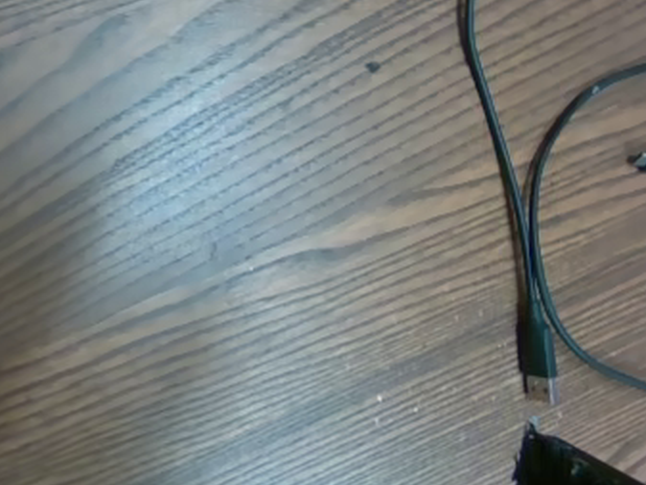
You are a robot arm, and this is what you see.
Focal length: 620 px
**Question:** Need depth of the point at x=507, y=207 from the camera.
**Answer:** Its depth is about 12.6 in.

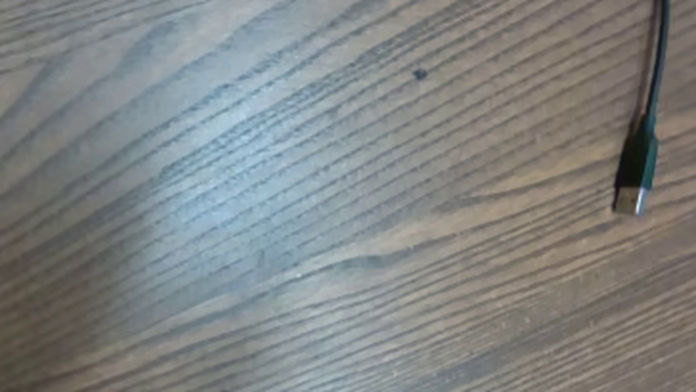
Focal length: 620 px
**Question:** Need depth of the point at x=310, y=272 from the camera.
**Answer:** Its depth is about 11.0 in.

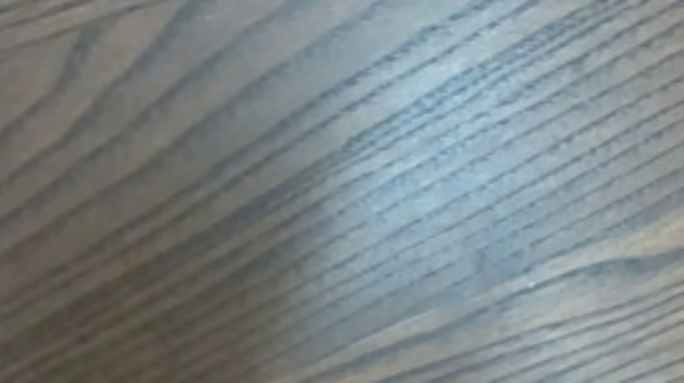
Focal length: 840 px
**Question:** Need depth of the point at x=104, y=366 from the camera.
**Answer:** Its depth is about 10.6 in.

